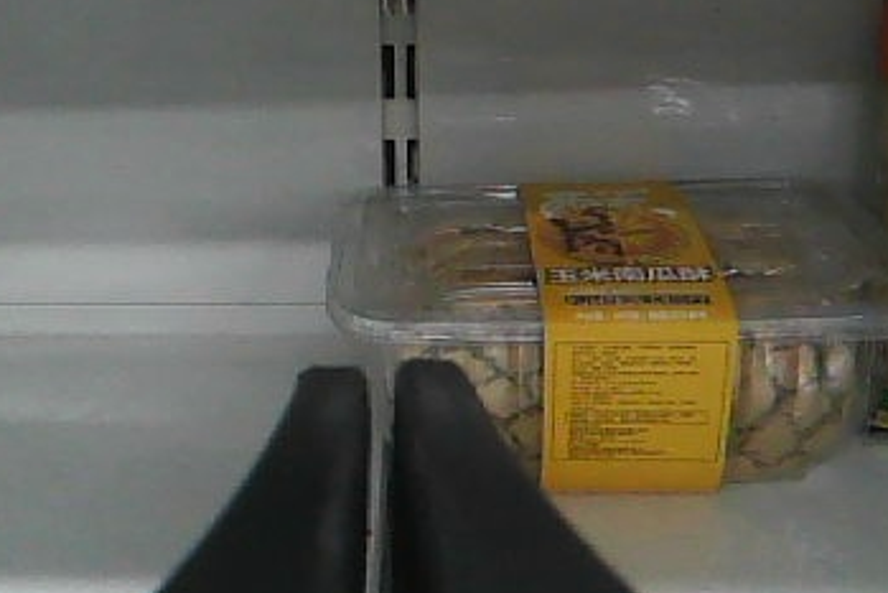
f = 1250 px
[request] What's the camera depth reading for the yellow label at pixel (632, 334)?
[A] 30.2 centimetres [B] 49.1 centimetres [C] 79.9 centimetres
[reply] B
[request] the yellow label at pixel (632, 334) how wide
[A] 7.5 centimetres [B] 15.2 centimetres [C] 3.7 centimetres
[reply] A
